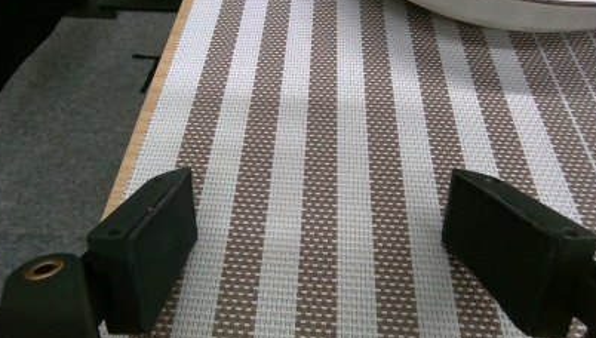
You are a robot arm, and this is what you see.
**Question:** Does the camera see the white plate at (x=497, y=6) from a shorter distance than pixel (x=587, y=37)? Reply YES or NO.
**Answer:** YES

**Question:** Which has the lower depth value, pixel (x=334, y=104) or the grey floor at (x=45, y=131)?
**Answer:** pixel (x=334, y=104)

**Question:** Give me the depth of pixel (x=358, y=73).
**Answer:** 0.136 meters

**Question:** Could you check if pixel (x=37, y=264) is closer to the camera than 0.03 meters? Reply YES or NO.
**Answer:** NO

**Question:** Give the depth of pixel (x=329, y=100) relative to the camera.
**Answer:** 0.128 meters

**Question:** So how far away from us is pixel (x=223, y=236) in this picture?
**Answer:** 0.100 meters

